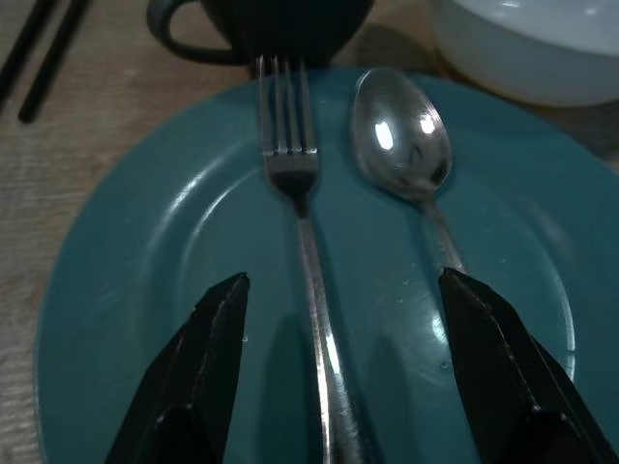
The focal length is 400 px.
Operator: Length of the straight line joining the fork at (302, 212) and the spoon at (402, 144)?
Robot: 5 centimetres
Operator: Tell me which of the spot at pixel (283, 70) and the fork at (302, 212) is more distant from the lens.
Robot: the spot at pixel (283, 70)
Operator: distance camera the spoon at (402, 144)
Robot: 16 centimetres
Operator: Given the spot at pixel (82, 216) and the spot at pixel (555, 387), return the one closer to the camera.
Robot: the spot at pixel (555, 387)
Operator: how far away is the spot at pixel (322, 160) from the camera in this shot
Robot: 17 centimetres
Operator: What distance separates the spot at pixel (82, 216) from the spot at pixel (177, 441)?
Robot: 10 centimetres
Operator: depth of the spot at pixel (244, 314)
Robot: 10 centimetres
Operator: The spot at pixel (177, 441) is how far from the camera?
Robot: 6 centimetres
